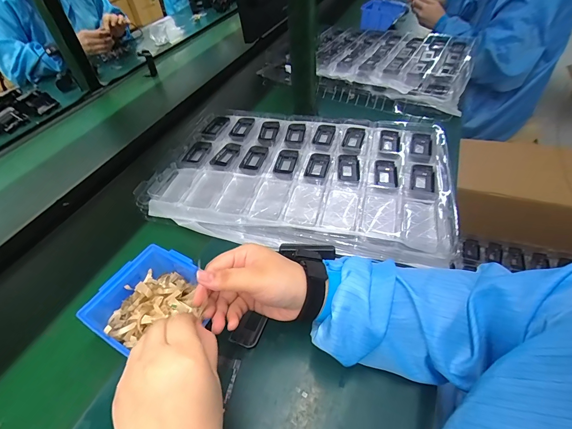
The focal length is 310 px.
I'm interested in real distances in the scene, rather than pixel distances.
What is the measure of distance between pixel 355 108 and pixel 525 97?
548 millimetres

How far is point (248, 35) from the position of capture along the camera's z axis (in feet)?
3.638

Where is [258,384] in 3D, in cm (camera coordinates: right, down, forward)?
(-3.2, 19.7, 35.5)

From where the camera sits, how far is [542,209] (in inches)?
29.73

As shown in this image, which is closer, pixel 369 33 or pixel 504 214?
pixel 504 214

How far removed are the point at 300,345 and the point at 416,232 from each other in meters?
0.225

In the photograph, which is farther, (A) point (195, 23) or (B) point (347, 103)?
(A) point (195, 23)

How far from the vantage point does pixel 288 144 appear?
0.597 metres

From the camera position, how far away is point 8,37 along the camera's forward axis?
0.975 meters

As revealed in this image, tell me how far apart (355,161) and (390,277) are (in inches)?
10.64

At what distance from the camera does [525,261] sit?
32.55 inches

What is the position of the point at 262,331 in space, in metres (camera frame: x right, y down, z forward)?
(-0.030, 0.149, 0.391)

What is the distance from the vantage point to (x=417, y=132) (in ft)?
1.924

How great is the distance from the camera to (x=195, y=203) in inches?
19.92

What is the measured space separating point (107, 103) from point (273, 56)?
1.681 feet

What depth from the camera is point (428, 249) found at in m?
0.428

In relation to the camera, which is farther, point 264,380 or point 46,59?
point 46,59

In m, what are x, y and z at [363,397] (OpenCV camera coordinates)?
(0.086, 0.202, 0.339)

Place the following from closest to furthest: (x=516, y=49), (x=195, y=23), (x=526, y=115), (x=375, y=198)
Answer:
(x=375, y=198) → (x=516, y=49) → (x=526, y=115) → (x=195, y=23)

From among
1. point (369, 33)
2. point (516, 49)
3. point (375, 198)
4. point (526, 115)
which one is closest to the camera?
point (375, 198)

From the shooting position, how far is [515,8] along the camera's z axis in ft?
2.295

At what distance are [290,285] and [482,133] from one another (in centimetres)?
100.1

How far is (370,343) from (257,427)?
0.150 metres
